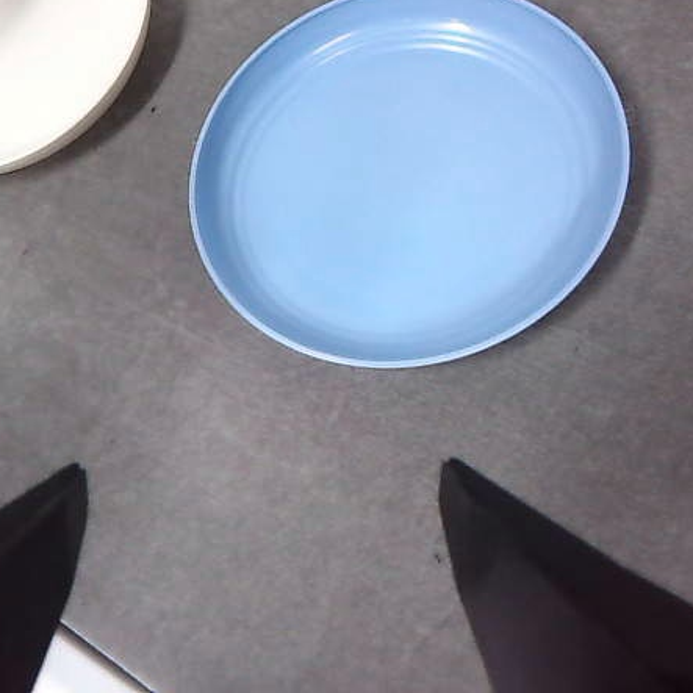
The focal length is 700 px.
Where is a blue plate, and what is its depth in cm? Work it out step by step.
Location: (410, 168)
Opposite edges: (191, 175), (629, 175)
Span in the image = 629 - 191 = 438 px
Actual span ≈ 19.9 cm
Depth = focal length × actual span / span in the image = 700 × 19.9 / 438 = 31.8 cm
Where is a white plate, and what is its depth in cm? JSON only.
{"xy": [8, 47], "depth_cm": 44.2}
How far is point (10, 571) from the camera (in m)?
0.09
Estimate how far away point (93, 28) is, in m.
0.43
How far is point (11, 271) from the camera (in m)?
0.40
